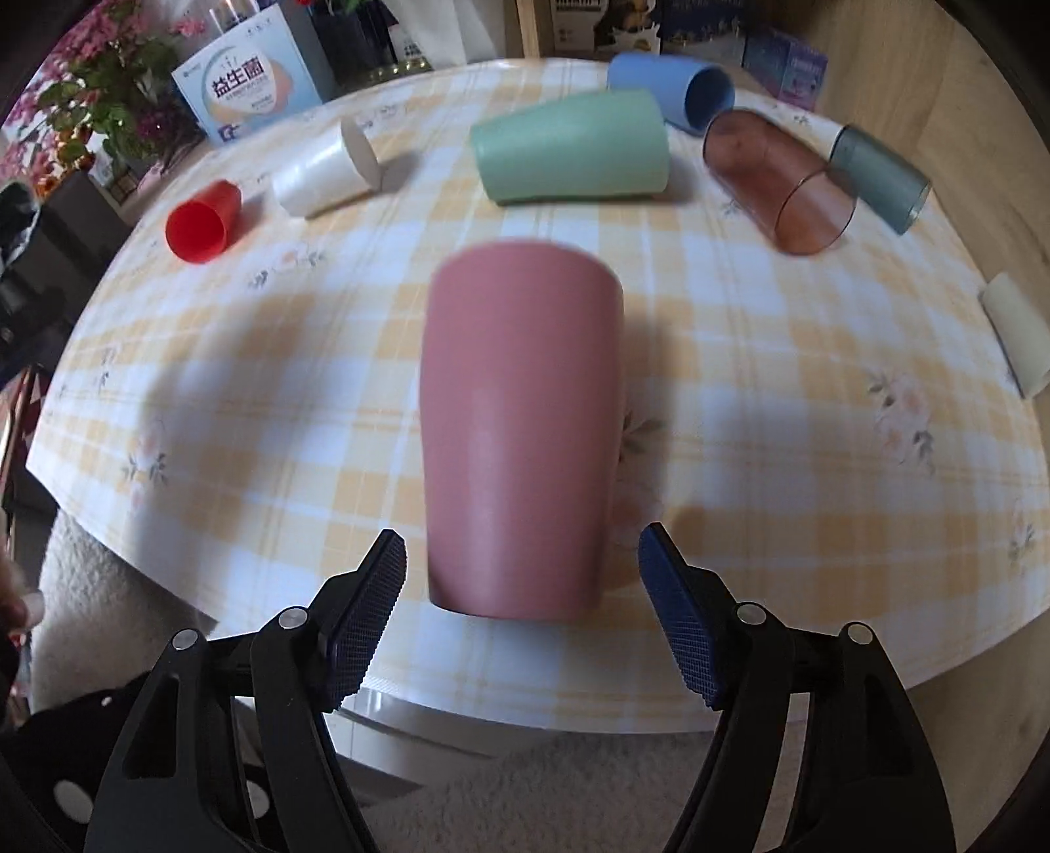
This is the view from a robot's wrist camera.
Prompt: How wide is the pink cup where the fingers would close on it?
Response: 6.2cm

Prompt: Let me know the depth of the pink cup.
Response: 10.7cm

